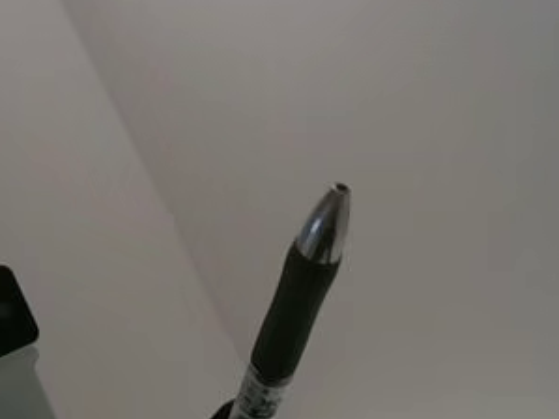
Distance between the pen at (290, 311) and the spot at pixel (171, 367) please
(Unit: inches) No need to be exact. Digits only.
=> 31
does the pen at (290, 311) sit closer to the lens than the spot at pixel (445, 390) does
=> Yes.
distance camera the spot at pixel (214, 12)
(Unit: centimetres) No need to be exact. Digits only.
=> 75
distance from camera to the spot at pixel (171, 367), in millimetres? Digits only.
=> 911
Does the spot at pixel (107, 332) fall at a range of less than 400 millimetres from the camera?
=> No.
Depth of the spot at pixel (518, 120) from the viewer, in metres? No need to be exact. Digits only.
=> 0.54
